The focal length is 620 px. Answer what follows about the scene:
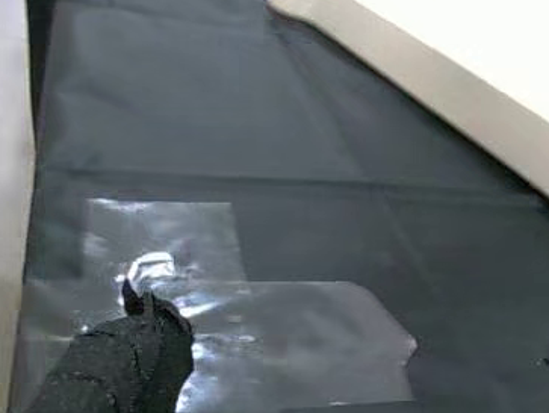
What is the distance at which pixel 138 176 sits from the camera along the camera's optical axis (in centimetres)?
27.7

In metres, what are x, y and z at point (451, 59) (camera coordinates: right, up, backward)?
(0.107, 0.088, -0.370)

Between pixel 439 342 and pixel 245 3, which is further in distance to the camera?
pixel 245 3

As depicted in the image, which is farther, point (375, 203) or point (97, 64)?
point (97, 64)

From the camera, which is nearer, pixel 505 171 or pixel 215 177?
pixel 215 177

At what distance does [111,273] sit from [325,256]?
0.278ft

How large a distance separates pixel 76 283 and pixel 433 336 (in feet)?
0.424

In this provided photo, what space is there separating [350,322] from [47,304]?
0.103m

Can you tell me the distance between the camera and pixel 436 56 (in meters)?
0.383

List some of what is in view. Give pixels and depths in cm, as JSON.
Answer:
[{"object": "black cloth", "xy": [306, 139], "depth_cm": 33.6}]

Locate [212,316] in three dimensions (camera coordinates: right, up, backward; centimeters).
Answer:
(-2.1, -3.9, -21.5)

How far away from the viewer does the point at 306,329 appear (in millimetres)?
217

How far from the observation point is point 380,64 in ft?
1.387

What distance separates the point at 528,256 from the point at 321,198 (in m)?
0.103

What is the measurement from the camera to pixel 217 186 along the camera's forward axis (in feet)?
0.926

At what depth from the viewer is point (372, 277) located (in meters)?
0.248

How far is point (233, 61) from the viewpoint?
40.2cm

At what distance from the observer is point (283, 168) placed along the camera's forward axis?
1.005 ft
